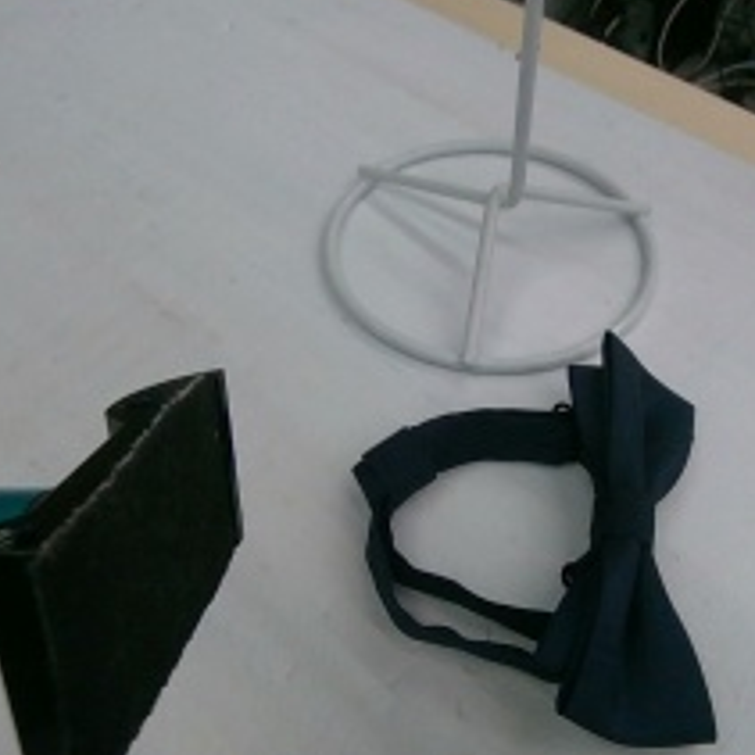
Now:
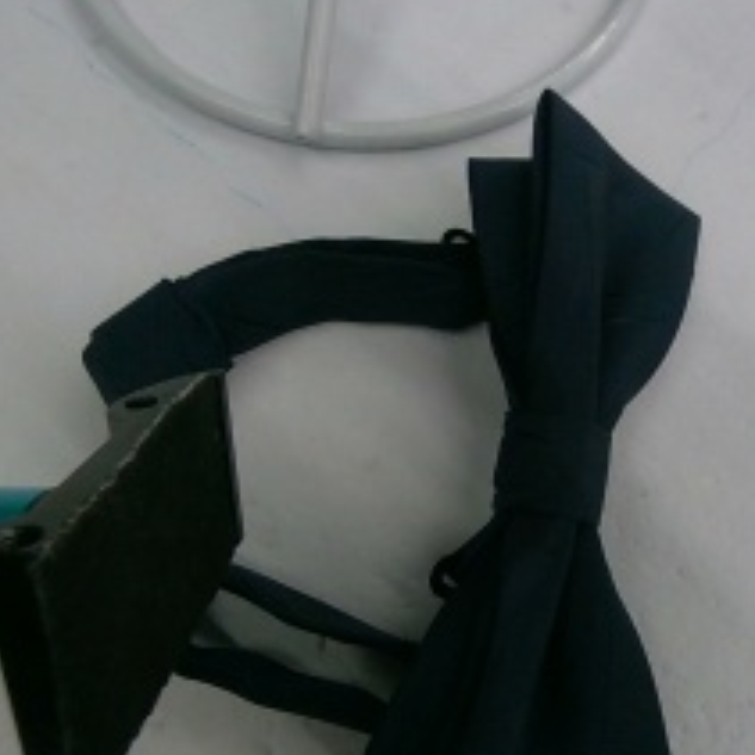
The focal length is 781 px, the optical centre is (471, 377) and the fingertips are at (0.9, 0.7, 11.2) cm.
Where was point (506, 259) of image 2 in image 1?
[591, 414]
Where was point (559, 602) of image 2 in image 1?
[634, 582]
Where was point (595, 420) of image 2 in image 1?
[646, 495]
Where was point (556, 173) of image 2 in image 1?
[616, 371]
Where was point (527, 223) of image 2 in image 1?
[601, 396]
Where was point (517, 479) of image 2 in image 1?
[604, 520]
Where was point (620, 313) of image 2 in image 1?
[654, 447]
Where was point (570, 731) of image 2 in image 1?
[646, 660]
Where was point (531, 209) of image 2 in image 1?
[603, 389]
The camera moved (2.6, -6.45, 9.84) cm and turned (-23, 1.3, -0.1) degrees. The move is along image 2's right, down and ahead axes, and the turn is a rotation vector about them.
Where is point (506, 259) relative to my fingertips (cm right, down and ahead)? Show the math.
Match in image 1: (591, 414)
Lens distortion: small
Without the rotation = (591, 414) rotated by (23, -1.3, 0.1) degrees = (580, 89)
Shift in y = 89 - 259 = -170 px
Pixels from centre = 89 - 377 = -288 px
Depth = (focal length · move down - pixels from centre · move ahead) / shift = (781 · (-6.45) - (-288) · 9.84) / (-170) = (-5037.45 - (-2833.92)) / (-170) = -2203.53 / (-170) = 13.0 cm
Right of the camera = (x - centre x) · depth / focal length = (506 - 471) · 13.0 / 781 = 0.6 cm
Down from the camera = (y - centre y) · depth / focal length = (259 - 377) · 13.0 / 781 = -2.0 cm
Offset = (right, down, depth) - fingertips = (0.6, -2.0, 13.0) - (0.9, 0.7, 11.2) = (-0.3, -2.7, 1.8) cm
Would the fingertips close on that exact spot? no
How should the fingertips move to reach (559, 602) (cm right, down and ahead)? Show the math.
Match in image 1: (634, 582)
Lens distortion: small
Without the rotation = (634, 582) rotated by (23, -1.3, 0.1) degrees = (612, 263)
Shift in y = 263 - 602 = -339 px
Pixels from centre = 263 - 377 = -114 px
Depth = (focal length · move down - pixels from centre · move ahead) / shift = (781 · (-6.45) - (-114) · 9.84) / (-339) = (-5037.45 - (-1121.76)) / (-339) = -3915.69 / (-339) = 11.6 cm
Right of the camera = (x - centre x) · depth / focal length = (559 - 471) · 11.6 / 781 = 1.3 cm
Down from the camera = (y - centre y) · depth / focal length = (602 - 377) · 11.6 / 781 = 3.3 cm
Offset = (right, down, depth) - fingertips = (1.3, 3.3, 11.6) - (0.9, 0.7, 11.2) = (0.4, 2.6, 0.4) cm
Would the fingertips close on that exact spot? no
